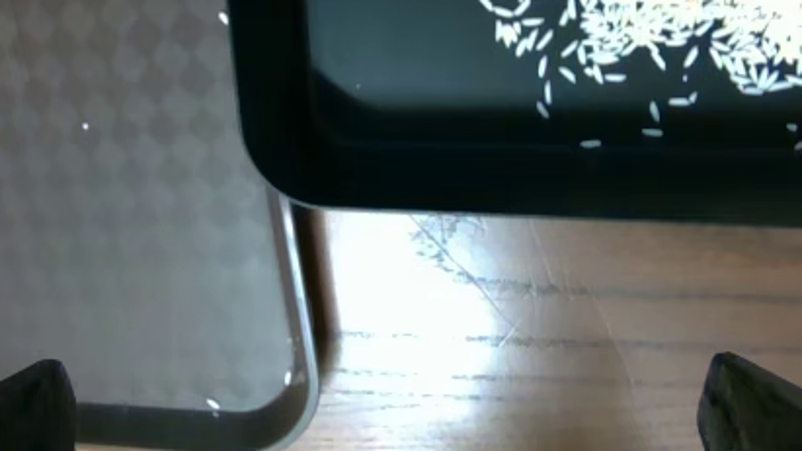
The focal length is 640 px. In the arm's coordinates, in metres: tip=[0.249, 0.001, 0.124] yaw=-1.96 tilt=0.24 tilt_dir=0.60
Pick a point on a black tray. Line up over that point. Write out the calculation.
Black tray: pixel (391, 123)
Where the gripper would land: (448, 186)
Error right in the picture ≈ -0.023 m
Error up in the picture ≈ 0.014 m
Picture right, in the arm's axes = (cos(yaw), sin(yaw)) = (cos(-1.96), sin(-1.96)) = (-0.379, -0.925)
Picture up, in the arm's axes = (-sin(yaw), cos(yaw)) = (0.925, -0.379)
Move = error right × picture right + error up × picture up = -0.023 × (-0.379, -0.925) + 0.014 × (0.925, -0.379) = (0.022, 0.016) m
Target = tip + move = (0.249, 0.001) + (0.022, 0.016) = (0.271, 0.017) m
Distance to move = √(0.022² + 0.016²) = 0.027 m
Lined up to begin with (within 0.02 m)? 0.027 ≥ 0.02, so no
